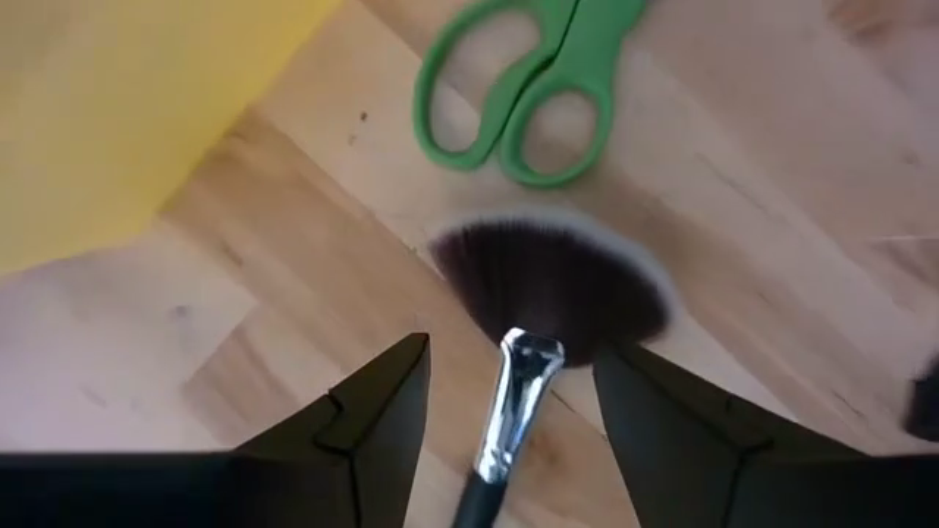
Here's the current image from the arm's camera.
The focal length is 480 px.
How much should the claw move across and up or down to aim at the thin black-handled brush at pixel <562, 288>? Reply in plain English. Jog 1.6cm to the right and 0.2cm up.
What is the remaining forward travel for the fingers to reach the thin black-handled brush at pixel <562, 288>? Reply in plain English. About 3.4cm, forward only.
